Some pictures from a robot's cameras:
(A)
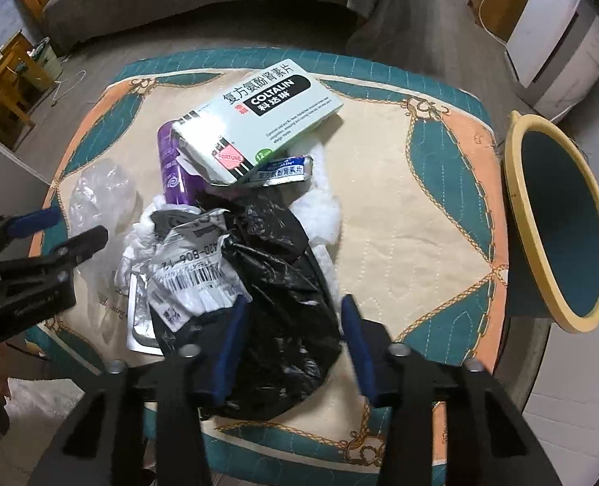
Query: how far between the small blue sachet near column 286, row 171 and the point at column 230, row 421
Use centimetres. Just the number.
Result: 18.6
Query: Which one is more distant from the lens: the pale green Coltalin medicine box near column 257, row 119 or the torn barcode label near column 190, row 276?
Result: pale green Coltalin medicine box
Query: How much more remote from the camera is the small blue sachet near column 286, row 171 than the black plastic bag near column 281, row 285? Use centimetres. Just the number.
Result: 5.5
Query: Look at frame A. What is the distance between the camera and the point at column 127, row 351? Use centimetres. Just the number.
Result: 16.1
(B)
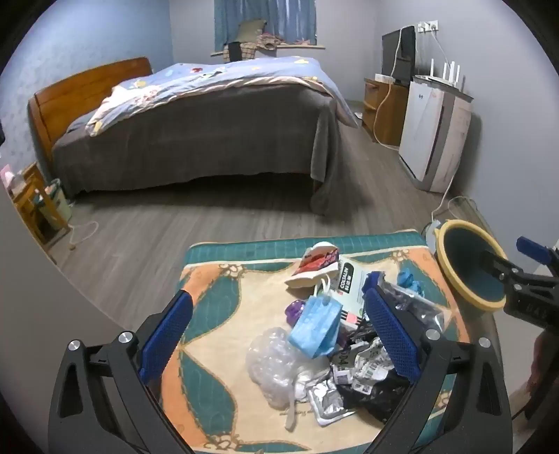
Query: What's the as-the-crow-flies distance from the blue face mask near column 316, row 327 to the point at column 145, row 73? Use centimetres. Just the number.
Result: 319.7
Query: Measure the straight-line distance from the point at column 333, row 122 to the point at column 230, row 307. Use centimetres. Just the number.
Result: 65.6
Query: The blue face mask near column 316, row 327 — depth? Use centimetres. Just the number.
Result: 24.8
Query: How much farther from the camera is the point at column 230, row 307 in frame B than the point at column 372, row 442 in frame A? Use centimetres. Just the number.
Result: 20.3
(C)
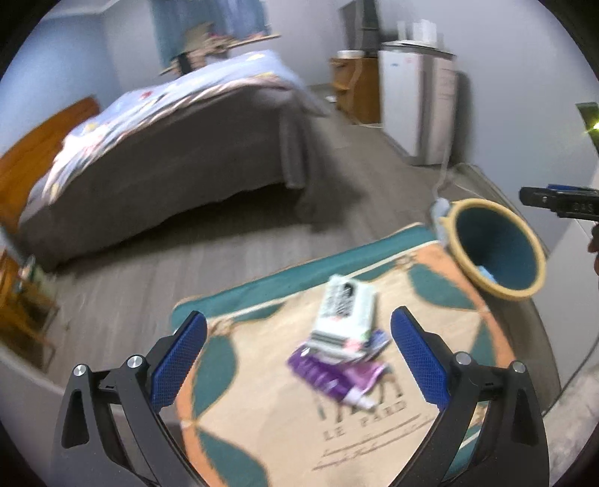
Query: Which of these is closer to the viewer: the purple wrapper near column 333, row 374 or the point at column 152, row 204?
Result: purple wrapper near column 333, row 374
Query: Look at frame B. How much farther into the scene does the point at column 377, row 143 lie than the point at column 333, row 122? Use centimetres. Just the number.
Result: 81.0
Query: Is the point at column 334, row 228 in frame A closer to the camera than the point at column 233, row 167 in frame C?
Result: Yes.
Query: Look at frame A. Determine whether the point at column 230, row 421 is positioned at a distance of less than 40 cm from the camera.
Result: Yes.
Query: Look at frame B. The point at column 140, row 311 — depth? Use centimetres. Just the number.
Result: 55.0
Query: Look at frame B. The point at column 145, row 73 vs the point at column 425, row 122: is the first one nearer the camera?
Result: No.
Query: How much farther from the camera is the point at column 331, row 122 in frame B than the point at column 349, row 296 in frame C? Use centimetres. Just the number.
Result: 33.3
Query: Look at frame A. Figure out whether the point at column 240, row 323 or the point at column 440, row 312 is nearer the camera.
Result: point at column 240, row 323
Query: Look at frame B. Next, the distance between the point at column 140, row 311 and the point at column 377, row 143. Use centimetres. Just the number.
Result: 179.4
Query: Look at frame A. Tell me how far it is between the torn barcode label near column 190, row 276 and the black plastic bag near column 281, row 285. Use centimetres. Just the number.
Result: 5.2
